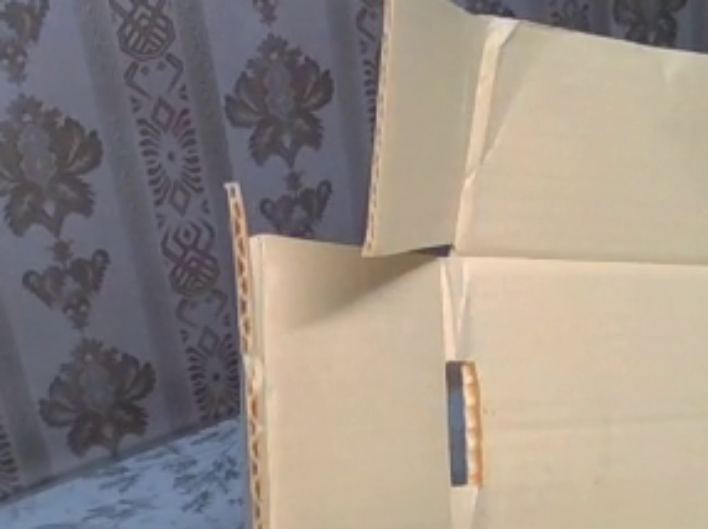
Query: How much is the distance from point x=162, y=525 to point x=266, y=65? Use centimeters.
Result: about 25.5 centimeters
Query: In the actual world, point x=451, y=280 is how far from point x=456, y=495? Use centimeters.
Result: about 3.4 centimeters
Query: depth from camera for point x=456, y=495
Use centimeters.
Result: about 15.0 centimeters
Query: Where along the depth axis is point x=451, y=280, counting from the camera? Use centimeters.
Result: about 15.7 centimeters
